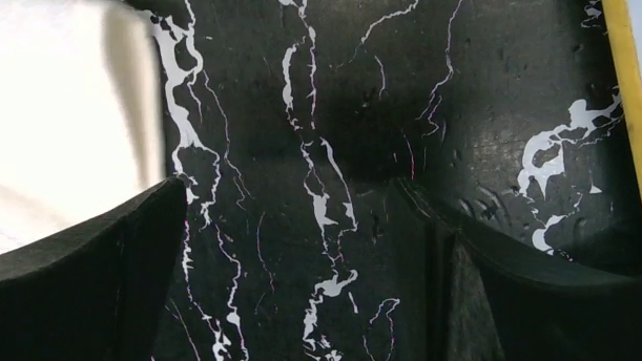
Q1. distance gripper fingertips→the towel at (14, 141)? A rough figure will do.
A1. about 16cm

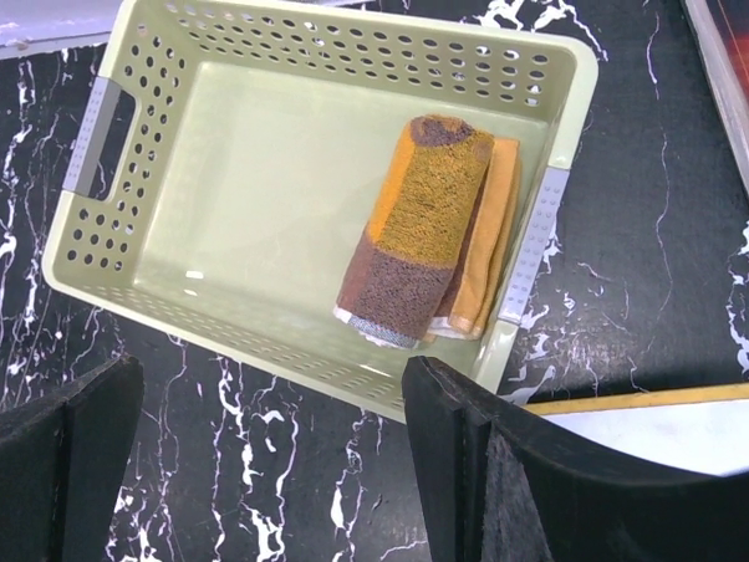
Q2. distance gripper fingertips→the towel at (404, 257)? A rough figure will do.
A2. about 17cm

